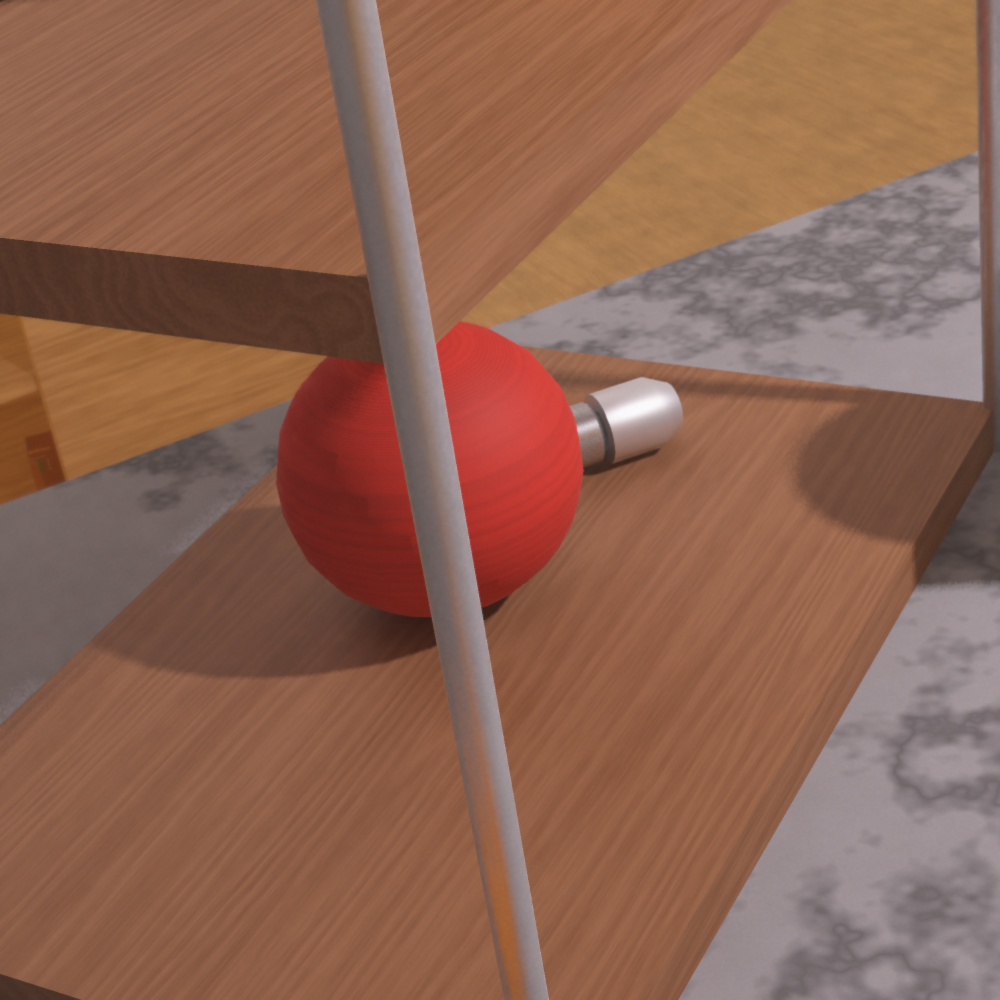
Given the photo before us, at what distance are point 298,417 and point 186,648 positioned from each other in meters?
0.076

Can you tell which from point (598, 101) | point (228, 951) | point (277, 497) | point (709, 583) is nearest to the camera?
point (598, 101)

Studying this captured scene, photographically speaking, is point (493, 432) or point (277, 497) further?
point (277, 497)

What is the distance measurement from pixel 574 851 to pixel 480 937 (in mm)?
33

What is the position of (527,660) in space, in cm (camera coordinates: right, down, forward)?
(0.7, 4.2, 54.5)

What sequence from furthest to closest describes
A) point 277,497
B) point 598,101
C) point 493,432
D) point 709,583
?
point 277,497
point 709,583
point 493,432
point 598,101

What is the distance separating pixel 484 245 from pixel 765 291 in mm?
419

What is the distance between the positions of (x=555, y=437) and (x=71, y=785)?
0.496 ft

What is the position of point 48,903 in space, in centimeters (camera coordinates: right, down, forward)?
(-10.6, 9.4, 48.9)

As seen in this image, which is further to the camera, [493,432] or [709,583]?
[709,583]

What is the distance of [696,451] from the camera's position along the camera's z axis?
622mm

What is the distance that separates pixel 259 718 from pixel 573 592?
9.3cm

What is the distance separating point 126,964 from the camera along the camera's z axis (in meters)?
0.468

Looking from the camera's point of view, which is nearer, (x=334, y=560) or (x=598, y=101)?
(x=598, y=101)

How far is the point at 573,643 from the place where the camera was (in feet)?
1.798

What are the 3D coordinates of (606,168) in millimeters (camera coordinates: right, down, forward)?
(19, -58, 365)

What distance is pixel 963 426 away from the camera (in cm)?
61.3

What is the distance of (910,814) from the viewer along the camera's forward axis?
0.496m

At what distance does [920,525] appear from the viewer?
57.3cm

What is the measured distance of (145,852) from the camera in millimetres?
500

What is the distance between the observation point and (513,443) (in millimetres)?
527

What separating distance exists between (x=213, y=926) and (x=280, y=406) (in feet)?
0.892

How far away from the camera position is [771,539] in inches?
22.71
